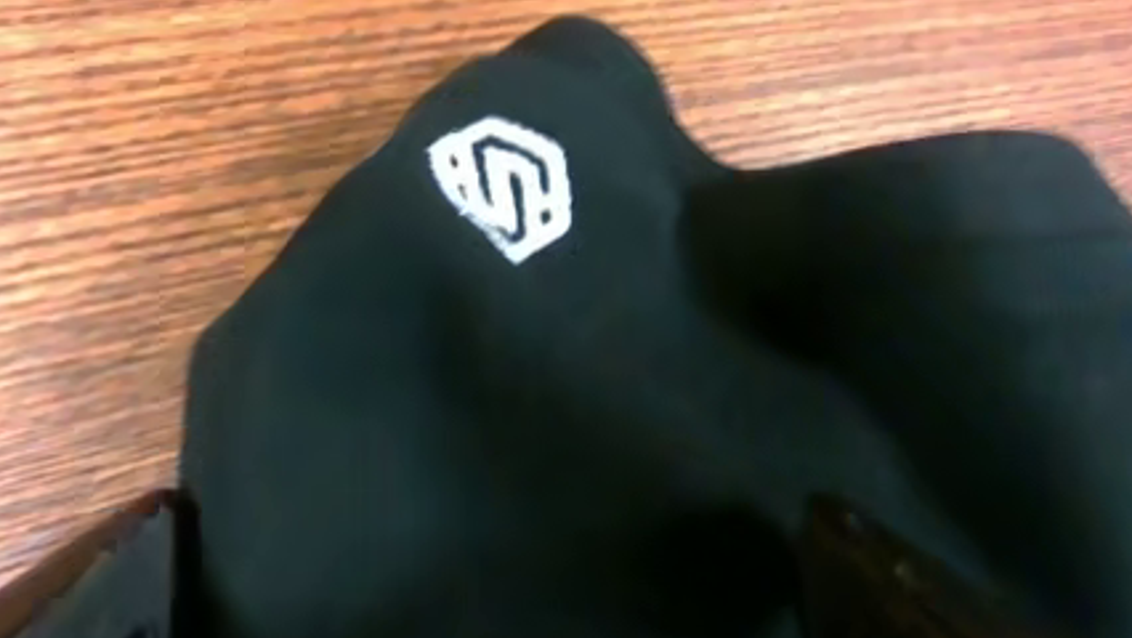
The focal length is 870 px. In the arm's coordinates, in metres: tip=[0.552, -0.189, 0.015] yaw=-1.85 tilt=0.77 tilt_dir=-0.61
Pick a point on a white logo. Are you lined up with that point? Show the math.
White logo: pixel (500, 190)
Where the gripper would land, going straight down: (459, 523)
Error right in the picture ≈ 0.004 m
Error up in the picture ≈ 0.044 m
Picture right, in the arm's axes = (cos(yaw), sin(yaw)) = (cos(-1.85), sin(-1.85)) = (-0.276, -0.961)
Picture up, in the arm's axes = (-sin(yaw), cos(yaw)) = (0.961, -0.276)
Move = error right × picture right + error up × picture up = 0.004 × (-0.276, -0.961) + 0.044 × (0.961, -0.276) = (0.041, -0.016) m
New position = tip + move = (0.552, -0.189) + (0.041, -0.016) = (0.593, -0.205) m
Length of the move = √(0.041² + (-0.016)²) = 0.044 m
Lined up (within 0.02 m)? 0.044 ≥ 0.02, so no
